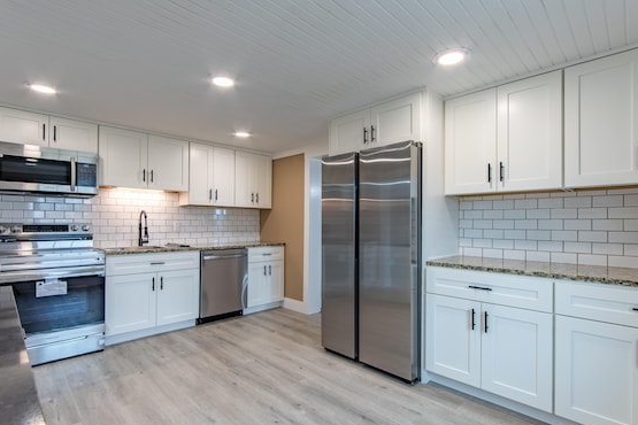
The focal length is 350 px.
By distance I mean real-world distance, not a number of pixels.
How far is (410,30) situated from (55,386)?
344 centimetres

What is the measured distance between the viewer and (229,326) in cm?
403

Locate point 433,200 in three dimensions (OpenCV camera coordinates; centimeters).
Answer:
(92, -10, 281)

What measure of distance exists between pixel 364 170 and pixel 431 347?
4.93 feet

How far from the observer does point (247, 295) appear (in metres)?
4.50

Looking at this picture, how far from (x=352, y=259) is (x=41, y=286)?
2.70 meters

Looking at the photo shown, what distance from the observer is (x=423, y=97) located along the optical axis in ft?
8.99

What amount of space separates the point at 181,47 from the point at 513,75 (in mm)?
2261

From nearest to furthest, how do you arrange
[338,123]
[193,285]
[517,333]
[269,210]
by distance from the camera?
1. [517,333]
2. [338,123]
3. [193,285]
4. [269,210]

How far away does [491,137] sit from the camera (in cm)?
267

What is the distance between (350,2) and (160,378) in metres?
2.90

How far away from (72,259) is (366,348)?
2.76m

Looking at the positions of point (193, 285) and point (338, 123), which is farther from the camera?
point (193, 285)

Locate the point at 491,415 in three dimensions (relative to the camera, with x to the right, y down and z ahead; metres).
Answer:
(1.12, 1.32, 2.25)

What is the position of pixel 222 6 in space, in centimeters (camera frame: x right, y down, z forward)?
(-47, -101, 173)

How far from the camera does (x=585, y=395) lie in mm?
1988

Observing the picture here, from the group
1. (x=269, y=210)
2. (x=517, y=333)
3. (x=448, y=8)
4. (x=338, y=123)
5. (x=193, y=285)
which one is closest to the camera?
(x=448, y=8)

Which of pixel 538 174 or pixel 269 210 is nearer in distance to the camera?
pixel 538 174

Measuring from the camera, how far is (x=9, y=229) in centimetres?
318

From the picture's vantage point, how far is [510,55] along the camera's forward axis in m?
2.24

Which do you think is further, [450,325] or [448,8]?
[450,325]

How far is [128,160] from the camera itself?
3.79 metres

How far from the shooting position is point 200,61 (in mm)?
2283
